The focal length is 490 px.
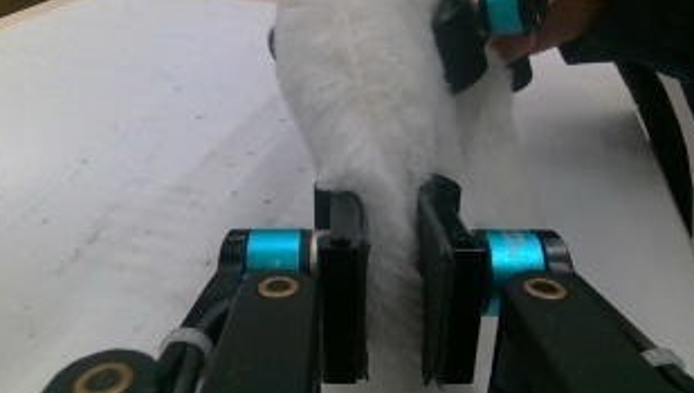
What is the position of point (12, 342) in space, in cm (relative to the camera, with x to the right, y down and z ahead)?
(-11.9, 5.2, 16.9)

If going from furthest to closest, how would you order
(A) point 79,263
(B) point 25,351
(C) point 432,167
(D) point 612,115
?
(D) point 612,115 → (A) point 79,263 → (B) point 25,351 → (C) point 432,167

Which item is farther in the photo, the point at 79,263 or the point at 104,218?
the point at 104,218

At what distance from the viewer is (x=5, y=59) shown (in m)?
0.359

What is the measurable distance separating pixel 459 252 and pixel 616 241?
18.8 centimetres

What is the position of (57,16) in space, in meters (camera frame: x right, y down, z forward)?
(-0.261, -0.162, 0.436)

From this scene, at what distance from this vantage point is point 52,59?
0.363 meters

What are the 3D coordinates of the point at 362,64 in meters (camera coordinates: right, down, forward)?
(0.004, -0.033, 0.122)

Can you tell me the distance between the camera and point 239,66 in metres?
0.370

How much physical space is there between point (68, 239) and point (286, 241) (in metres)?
0.166

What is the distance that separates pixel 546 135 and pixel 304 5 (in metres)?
0.230

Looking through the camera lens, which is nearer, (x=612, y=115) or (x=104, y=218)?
(x=104, y=218)

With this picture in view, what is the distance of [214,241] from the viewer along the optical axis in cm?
21.7

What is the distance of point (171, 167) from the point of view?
0.260 metres

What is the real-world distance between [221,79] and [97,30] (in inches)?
5.98

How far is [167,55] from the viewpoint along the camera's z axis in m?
0.380

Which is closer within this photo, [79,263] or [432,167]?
[432,167]

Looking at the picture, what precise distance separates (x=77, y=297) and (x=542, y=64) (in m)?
0.380

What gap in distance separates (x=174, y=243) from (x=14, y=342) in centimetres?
6.9

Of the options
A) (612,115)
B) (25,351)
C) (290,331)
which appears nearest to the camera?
(290,331)

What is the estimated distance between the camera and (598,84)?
382mm

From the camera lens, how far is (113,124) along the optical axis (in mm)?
292

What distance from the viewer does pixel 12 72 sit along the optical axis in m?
0.341
